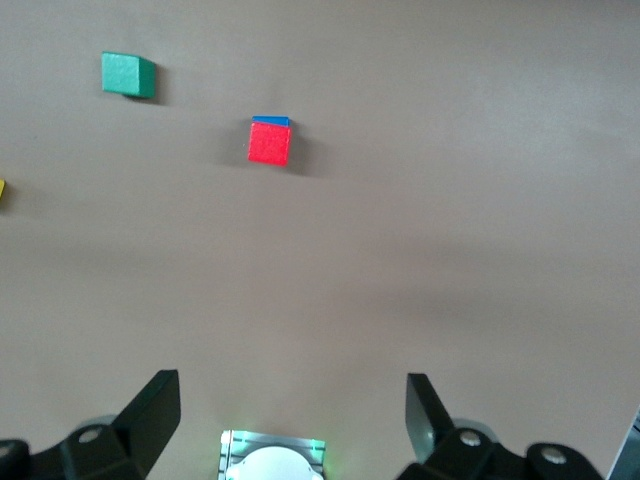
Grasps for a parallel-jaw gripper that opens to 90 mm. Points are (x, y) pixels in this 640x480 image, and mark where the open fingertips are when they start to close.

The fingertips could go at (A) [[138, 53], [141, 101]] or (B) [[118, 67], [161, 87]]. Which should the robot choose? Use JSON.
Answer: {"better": "A", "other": "finger_hits_object"}

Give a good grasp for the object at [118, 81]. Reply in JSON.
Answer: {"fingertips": [[133, 46], [137, 107]]}

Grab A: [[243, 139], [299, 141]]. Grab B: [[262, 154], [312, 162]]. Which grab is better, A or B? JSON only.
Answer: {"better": "A", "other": "finger_hits_object"}

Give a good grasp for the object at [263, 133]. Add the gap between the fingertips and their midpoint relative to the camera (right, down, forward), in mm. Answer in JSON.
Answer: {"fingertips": [[245, 136], [298, 142]], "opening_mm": 73, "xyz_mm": [-70, -141, 532]}

